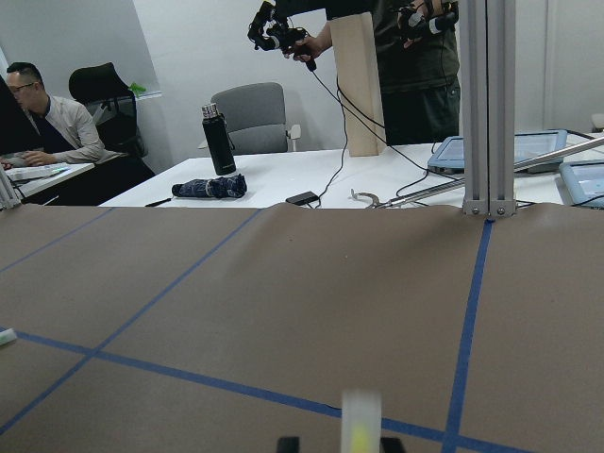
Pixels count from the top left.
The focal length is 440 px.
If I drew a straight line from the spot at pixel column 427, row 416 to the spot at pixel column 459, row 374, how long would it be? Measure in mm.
54

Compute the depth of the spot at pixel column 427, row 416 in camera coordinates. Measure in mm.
347

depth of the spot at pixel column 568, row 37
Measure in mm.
2091

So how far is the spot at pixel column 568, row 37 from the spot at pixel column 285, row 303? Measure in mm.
2270

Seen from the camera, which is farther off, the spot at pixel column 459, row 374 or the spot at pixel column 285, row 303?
spot at pixel column 285, row 303

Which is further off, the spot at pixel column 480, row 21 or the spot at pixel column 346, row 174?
spot at pixel column 346, row 174

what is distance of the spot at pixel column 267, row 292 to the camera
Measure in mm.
557

